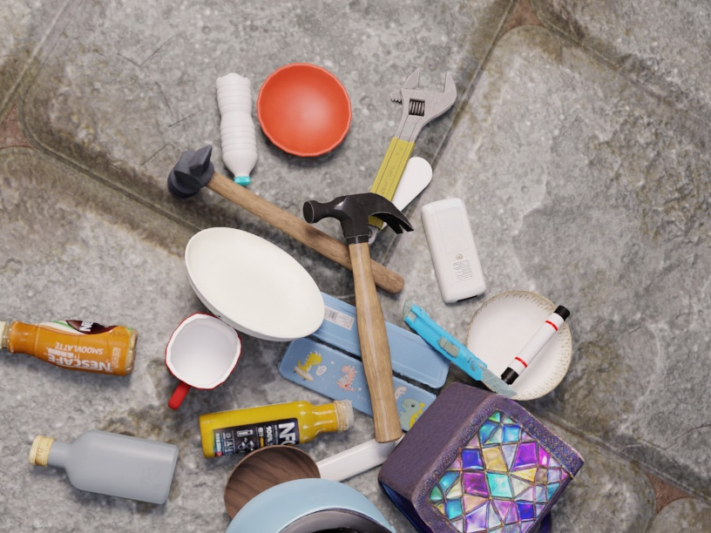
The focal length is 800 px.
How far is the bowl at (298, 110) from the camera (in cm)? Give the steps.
Edge pixels: (256, 110), (351, 110)
True size ≈ 12.3 cm
Apparent size = 351 - 256 = 95 px
Distance from the camera = focal length × true size / apparent size = 800 × 12.3 / 95 = 103.6 cm
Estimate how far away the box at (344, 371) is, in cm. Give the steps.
Edge pixels: (289, 343), (429, 405)
True size ≈ 19.6 cm
Apparent size = √((429 - 289)² + (405 - 343)²) = 153 px
Distance from the camera = focal length × true size / apparent size = 800 × 19.6 / 153 = 102.5 cm
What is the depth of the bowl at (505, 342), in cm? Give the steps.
Edge pixels: (486, 299), (560, 383)
True size ≈ 14.7 cm
Apparent size = √((560 - 486)² + (383 - 299)²) = 112 px
Distance from the camera = focal length × true size / apparent size = 800 × 14.7 / 112 = 105.0 cm
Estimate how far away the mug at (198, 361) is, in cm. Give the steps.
Edge pixels: (211, 315), (170, 408)
True size ≈ 12.0 cm
Apparent size = √((211 - 170)² + (408 - 315)²) = 102 px
Distance from the camera = focal length × true size / apparent size = 800 × 12.0 / 102 = 94.1 cm
